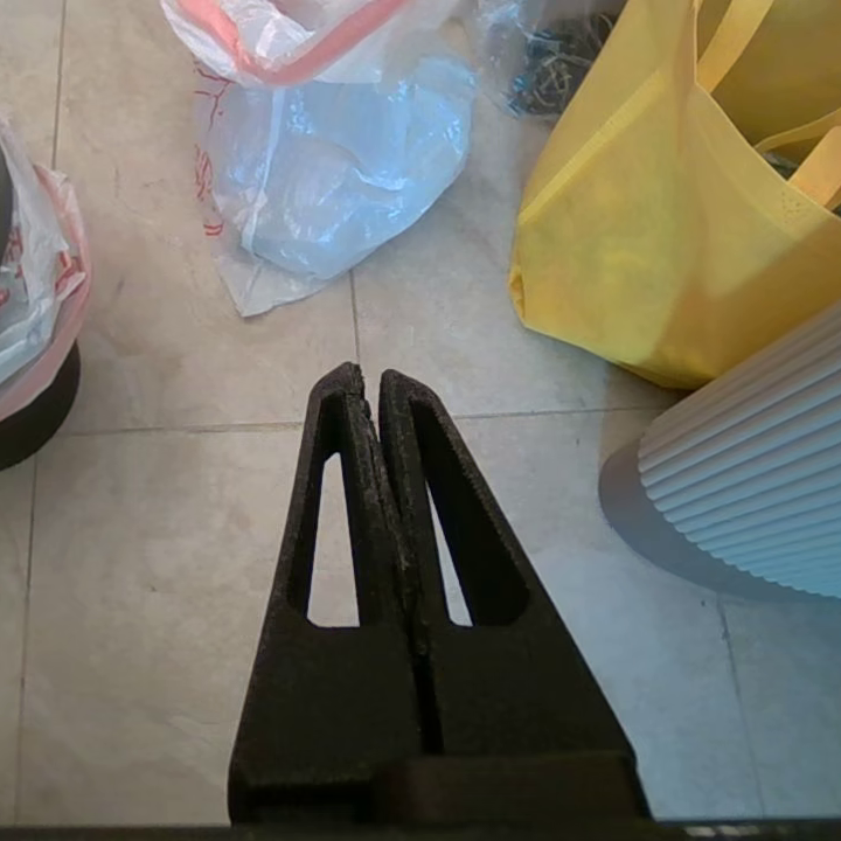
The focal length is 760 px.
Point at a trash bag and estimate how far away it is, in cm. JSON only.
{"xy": [352, 106], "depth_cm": 62.2}
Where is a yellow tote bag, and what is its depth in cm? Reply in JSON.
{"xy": [683, 252], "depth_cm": 53.3}
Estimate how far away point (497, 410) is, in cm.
71.2
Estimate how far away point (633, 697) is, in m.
0.634
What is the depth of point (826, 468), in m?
0.412
